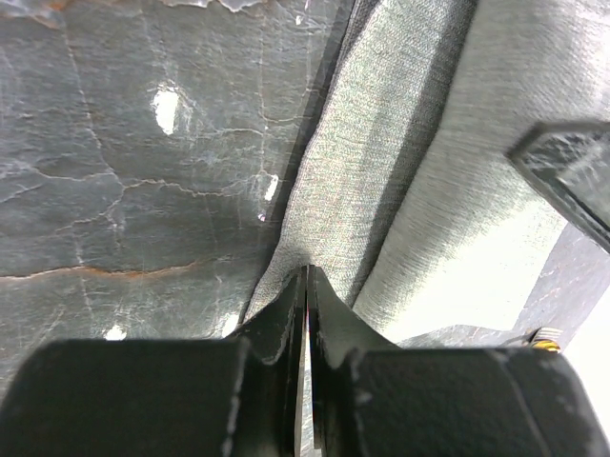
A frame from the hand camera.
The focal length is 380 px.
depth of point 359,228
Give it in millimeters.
About 161 mm from the camera.
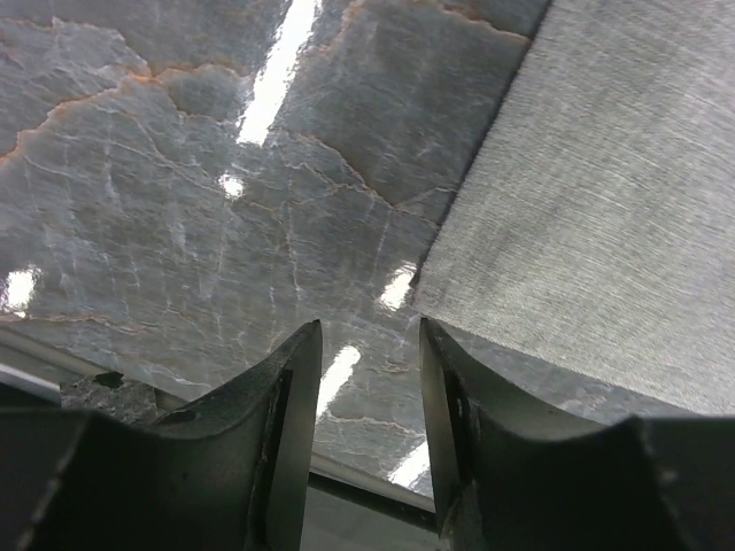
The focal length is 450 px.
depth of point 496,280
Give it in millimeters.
About 157 mm from the camera.
